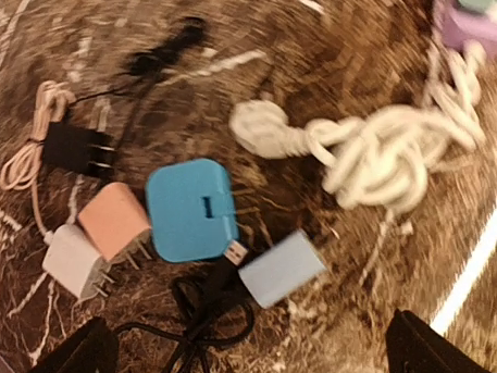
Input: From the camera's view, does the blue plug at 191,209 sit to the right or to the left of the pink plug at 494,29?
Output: Left.
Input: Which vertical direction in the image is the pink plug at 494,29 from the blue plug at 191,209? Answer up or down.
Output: Up.
